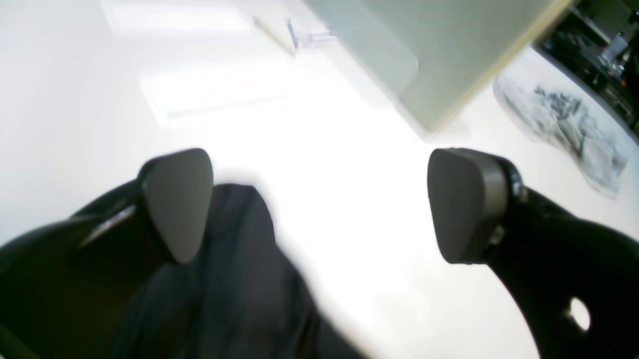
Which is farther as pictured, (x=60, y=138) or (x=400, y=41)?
(x=400, y=41)

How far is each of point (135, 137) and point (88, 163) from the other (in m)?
0.048

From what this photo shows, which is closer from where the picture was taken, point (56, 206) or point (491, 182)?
point (491, 182)

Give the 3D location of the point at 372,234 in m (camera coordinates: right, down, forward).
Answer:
(0.053, 0.058, 0.303)

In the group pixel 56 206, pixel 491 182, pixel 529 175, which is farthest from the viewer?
pixel 529 175

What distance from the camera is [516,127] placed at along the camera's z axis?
0.511 m

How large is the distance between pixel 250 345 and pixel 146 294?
9.2cm

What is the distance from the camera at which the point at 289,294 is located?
245mm

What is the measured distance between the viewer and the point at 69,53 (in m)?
0.313

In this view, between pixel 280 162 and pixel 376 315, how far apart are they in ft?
0.626

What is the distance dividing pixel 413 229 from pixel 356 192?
0.080 m

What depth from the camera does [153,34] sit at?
14.38 inches

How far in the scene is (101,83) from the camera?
30.7 centimetres

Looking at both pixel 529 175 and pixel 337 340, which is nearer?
pixel 337 340

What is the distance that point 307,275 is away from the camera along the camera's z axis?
10.19 inches

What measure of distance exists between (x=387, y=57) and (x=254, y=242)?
0.345 meters

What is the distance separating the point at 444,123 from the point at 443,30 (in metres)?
0.124

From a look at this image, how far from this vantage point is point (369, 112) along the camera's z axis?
0.402 m

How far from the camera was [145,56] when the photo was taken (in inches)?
13.55

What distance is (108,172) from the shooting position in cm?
25.7

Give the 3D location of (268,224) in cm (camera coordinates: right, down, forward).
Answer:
(-5.7, 4.2, 27.4)

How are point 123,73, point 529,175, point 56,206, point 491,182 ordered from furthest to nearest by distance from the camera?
point 529,175 → point 123,73 → point 56,206 → point 491,182

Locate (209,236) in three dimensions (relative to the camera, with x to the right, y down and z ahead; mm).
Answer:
(-107, 50, 251)
